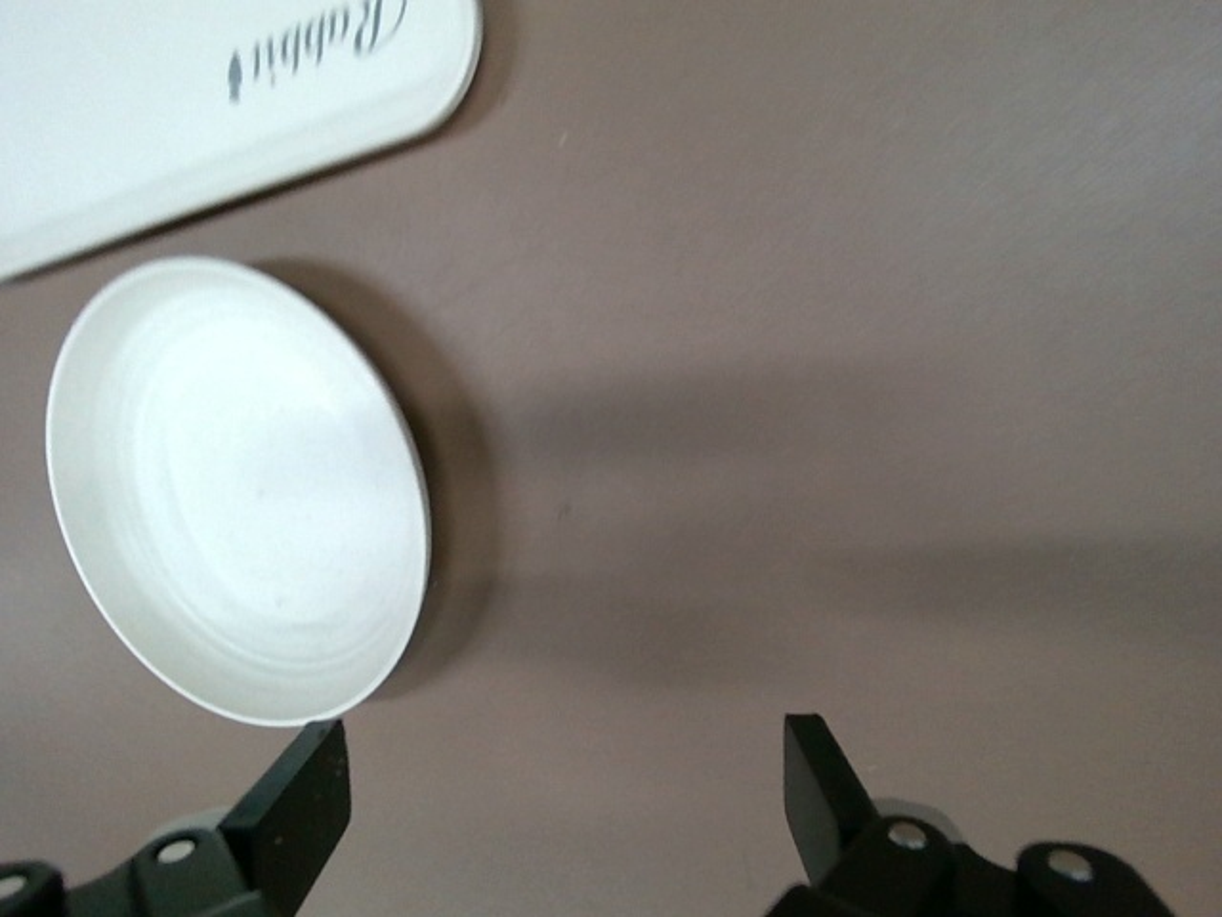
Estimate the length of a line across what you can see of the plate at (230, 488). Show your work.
Physical size ~ 19.5 cm
Edge pixels: (117, 280), (359, 703)
Size in the image = sqrt((359 - 117)**2 + (703 - 280)**2) = 487 px
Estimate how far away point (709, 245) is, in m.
0.236
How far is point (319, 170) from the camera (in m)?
0.278
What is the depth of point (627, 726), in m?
0.286
